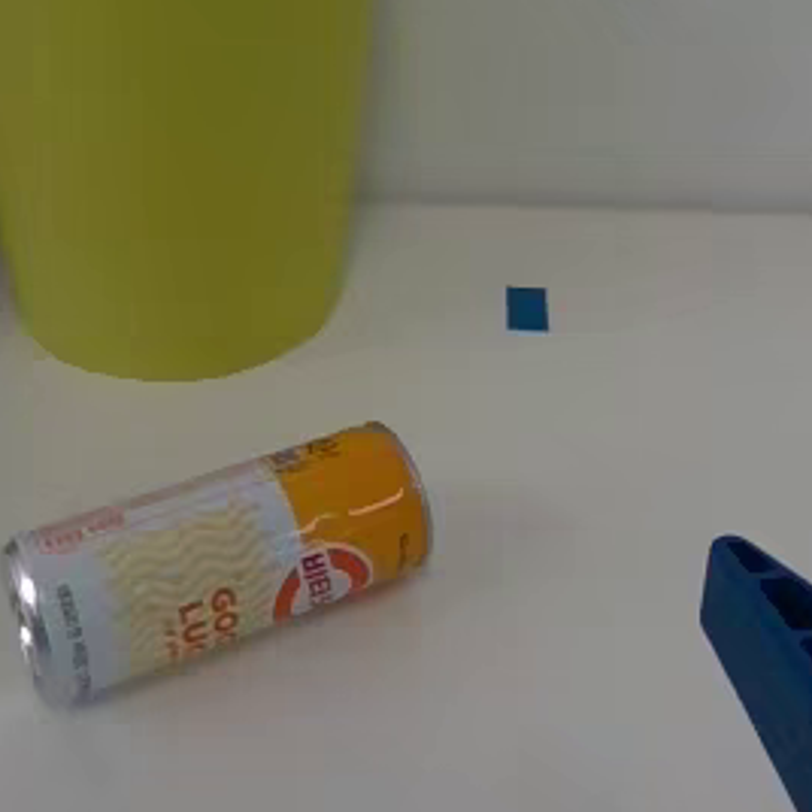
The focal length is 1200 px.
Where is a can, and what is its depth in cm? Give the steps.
Pixel: (101, 598)
Edges: (19, 628), (422, 494)
Size in the image = sqrt((422 - 19)**2 + (628 - 494)**2) = 425 px
Actual size ~ 13.3 cm
Depth = focal length * actual size / size in the image = 1200 * 13.3 / 425 = 37.6 cm
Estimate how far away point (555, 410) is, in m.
0.497
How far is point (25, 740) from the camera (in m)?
0.362
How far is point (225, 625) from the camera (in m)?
0.370
